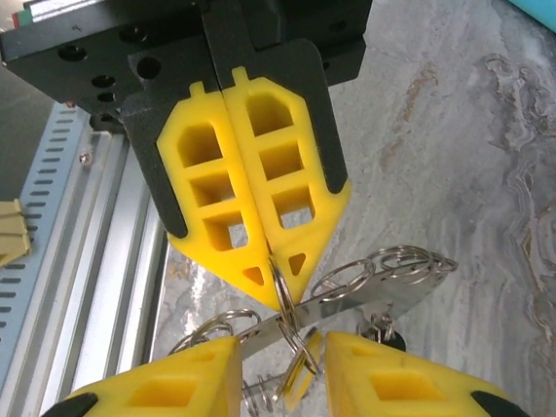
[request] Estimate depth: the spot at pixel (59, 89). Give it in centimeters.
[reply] 10.8 centimeters from the camera.
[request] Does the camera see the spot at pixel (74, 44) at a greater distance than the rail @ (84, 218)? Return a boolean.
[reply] false
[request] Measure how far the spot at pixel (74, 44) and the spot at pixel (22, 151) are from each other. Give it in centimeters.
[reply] 31.2 centimeters
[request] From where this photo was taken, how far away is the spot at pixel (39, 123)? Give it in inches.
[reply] The depth is 14.2 inches.
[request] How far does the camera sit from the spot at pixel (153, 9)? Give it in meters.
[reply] I'd estimate 0.093 meters.
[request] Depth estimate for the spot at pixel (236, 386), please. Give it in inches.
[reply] Close to 3.4 inches.
